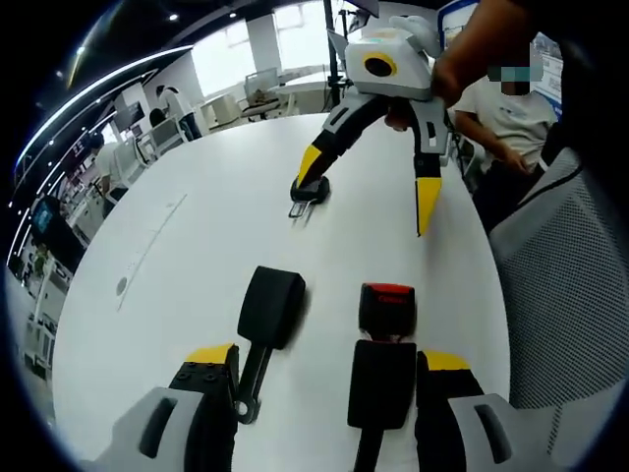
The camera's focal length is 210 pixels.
Quick check: how far is the spot at pixel <409, 424> from the spot at pixel <271, 77>? (in cm) Format: JSON Answer: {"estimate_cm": 331.1}
Let me know the depth of the spot at pixel <345, 85>. (in cm) Format: JSON Answer: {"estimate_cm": 68.6}
When you look at this photo, can you tell me which of the two, the spot at pixel <456, 266> or the spot at pixel <409, 424>, is positioned farther away from the camera that took it? Format: JSON Answer: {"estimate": "spot at pixel <456, 266>"}
depth from camera for the spot at pixel <271, 77>
(in cm) Format: JSON Answer: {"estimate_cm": 203.8}
Camera distance of the spot at pixel <184, 346>? (in cm) Format: JSON Answer: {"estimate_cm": 18.8}
